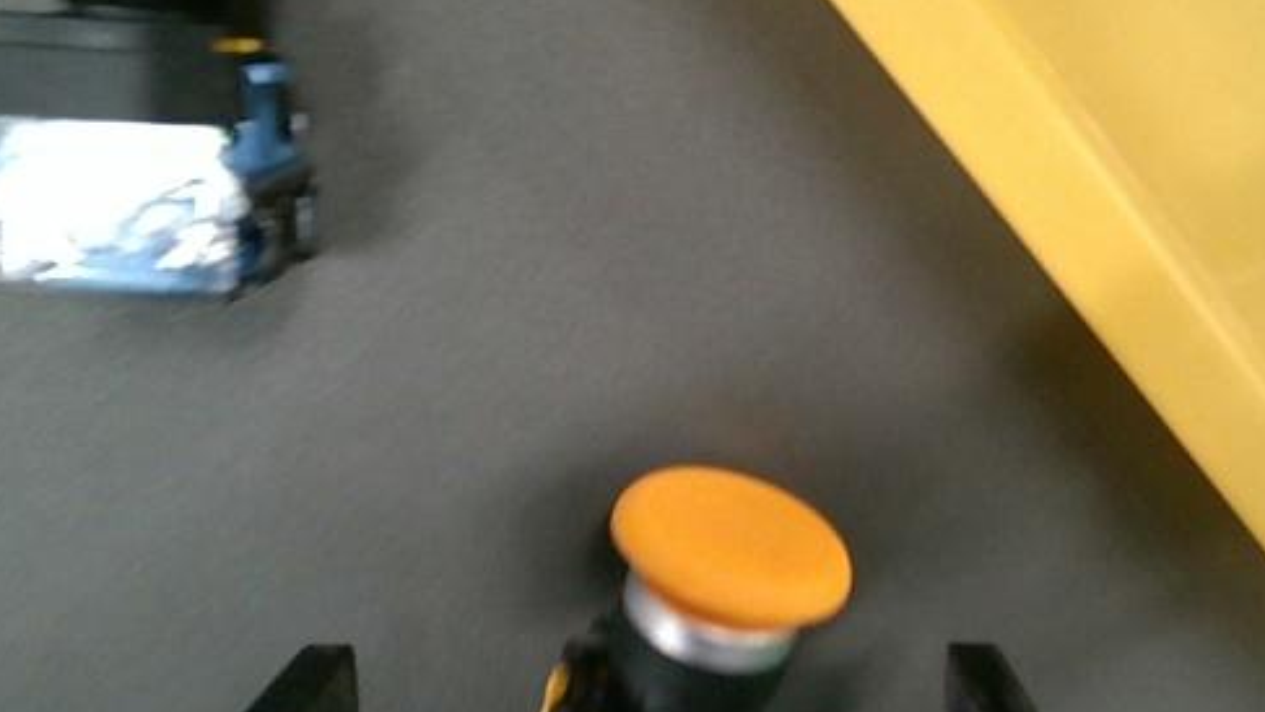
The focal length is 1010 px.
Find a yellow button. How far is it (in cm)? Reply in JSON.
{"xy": [738, 554], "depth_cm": 15.8}
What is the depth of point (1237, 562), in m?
0.183
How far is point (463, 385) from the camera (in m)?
0.172
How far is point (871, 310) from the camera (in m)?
0.171
